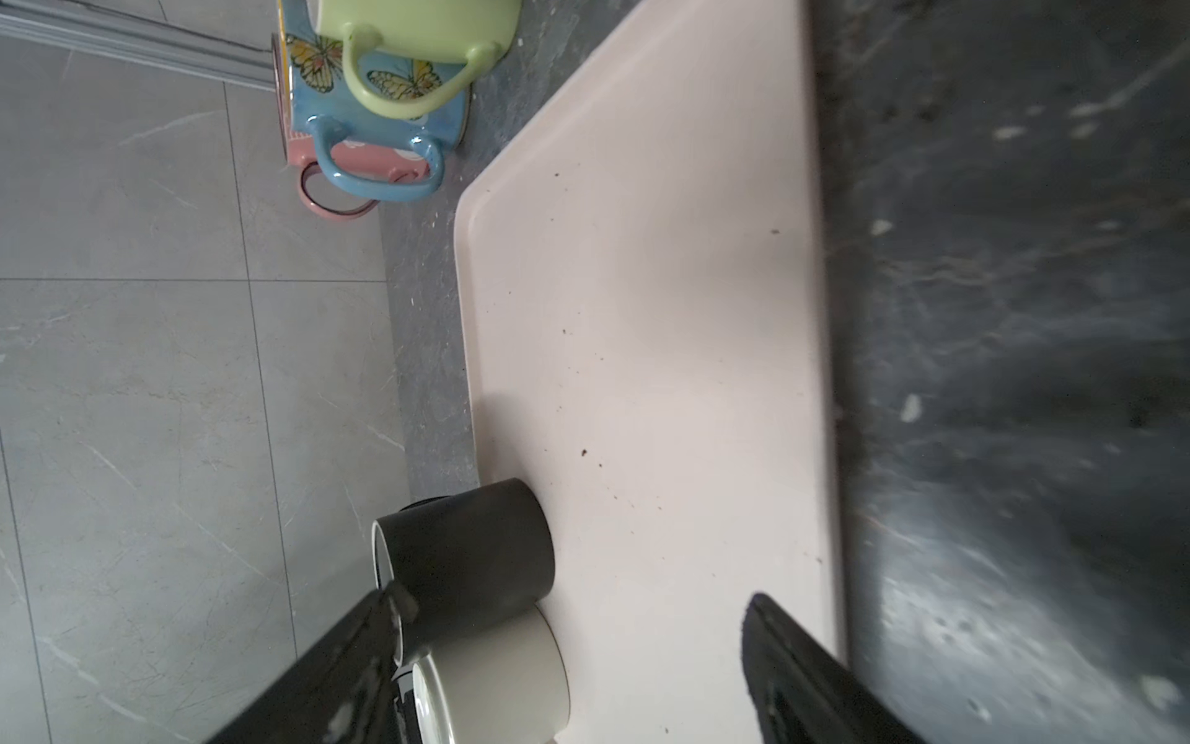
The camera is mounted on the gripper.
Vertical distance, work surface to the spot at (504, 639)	3.3 cm
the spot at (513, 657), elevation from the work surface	3.2 cm
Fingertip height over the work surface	8.7 cm
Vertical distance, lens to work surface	13.2 cm
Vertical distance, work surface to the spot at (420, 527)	7.8 cm
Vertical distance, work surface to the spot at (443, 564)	7.1 cm
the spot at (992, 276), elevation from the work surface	0.0 cm
